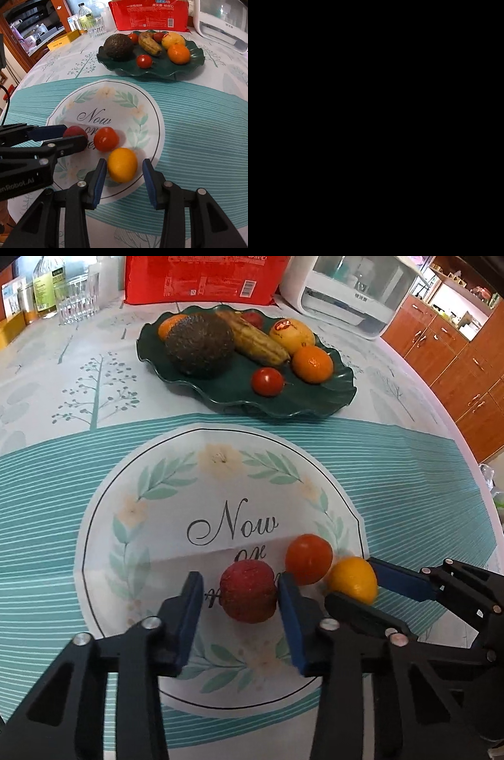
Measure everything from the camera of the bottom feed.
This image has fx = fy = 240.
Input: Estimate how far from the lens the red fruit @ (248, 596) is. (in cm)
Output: 10.8
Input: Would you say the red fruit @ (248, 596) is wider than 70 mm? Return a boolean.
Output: false
